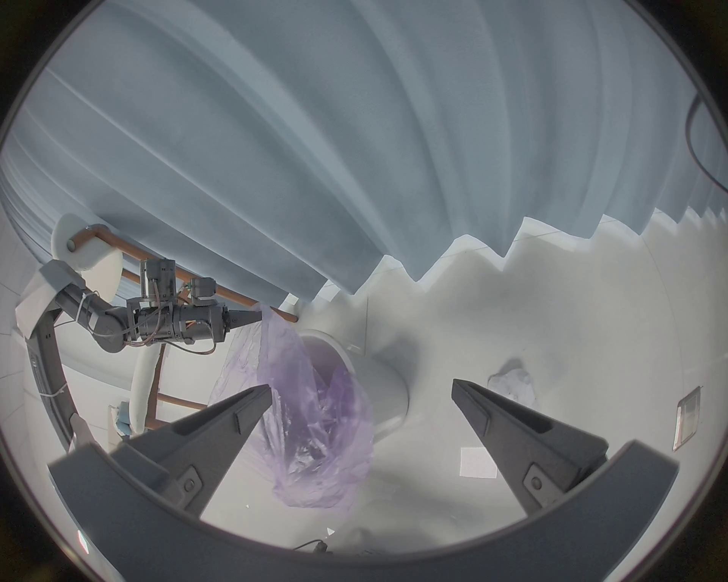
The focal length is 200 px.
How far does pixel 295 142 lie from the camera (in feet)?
0.88

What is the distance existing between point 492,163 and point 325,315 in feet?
1.88

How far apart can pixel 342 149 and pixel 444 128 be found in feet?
0.55

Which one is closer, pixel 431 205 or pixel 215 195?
pixel 215 195

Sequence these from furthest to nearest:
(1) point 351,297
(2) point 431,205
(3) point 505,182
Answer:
(1) point 351,297 > (2) point 431,205 > (3) point 505,182

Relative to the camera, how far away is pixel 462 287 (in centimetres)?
43.9

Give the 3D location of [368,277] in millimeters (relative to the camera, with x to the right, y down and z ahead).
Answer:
(18, -40, 553)

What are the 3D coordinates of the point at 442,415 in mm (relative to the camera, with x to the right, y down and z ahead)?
(166, 256, 346)

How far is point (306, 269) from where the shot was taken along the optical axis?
572 mm

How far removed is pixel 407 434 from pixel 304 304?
1.762 feet

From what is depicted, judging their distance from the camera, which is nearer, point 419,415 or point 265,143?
point 265,143

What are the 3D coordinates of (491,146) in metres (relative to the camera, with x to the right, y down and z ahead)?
(0.168, -0.189, 0.189)

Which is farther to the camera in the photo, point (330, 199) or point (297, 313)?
point (297, 313)

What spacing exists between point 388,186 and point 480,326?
1.101 feet

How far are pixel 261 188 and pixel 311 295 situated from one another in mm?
395

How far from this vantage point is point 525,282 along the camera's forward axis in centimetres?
35.7

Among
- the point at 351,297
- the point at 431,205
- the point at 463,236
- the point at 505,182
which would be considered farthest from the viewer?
the point at 351,297

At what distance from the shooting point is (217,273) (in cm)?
53.6

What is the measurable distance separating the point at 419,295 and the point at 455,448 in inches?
14.04

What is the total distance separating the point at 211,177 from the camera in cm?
23.0

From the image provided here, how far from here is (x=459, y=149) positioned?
9.76 inches

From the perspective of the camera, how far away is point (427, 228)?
0.37 m

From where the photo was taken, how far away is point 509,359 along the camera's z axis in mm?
322
